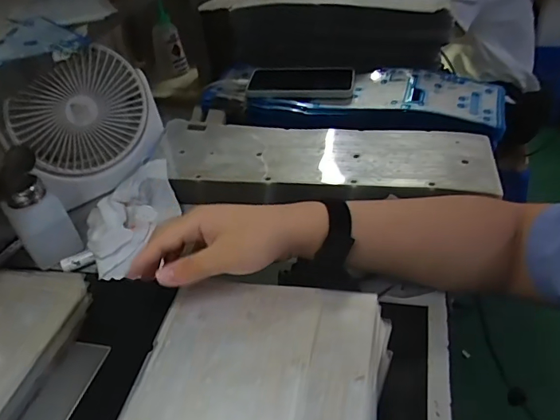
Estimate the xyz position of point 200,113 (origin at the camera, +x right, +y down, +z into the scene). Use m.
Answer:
(-0.116, -0.140, 0.671)

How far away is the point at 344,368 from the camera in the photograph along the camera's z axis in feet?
1.123

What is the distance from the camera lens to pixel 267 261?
40.1 cm

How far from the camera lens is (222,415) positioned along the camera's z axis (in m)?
0.324

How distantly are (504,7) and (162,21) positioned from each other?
2.589 feet

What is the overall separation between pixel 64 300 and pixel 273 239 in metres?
0.220

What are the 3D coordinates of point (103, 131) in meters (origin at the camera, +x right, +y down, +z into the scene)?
(-0.236, -0.106, 0.625)

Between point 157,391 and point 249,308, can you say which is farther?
point 249,308

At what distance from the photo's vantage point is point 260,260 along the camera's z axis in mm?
400

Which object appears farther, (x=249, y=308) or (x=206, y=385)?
(x=249, y=308)

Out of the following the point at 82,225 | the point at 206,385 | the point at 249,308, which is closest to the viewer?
the point at 206,385

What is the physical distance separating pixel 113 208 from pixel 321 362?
367mm

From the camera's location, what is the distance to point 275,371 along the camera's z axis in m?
0.343

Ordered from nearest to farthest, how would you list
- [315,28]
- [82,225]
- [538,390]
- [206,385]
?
[206,385]
[538,390]
[82,225]
[315,28]

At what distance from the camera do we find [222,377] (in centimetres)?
34.6

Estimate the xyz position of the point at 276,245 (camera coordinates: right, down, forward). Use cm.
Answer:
(-0.3, 3.1, 40.0)

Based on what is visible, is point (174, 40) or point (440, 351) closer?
point (440, 351)

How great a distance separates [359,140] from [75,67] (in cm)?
36.1

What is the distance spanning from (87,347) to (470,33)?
41.02 inches

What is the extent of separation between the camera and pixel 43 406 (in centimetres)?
41.0

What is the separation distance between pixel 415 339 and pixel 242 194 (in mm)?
265

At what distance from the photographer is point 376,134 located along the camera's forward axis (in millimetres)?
613

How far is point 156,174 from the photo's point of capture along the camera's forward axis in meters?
0.595
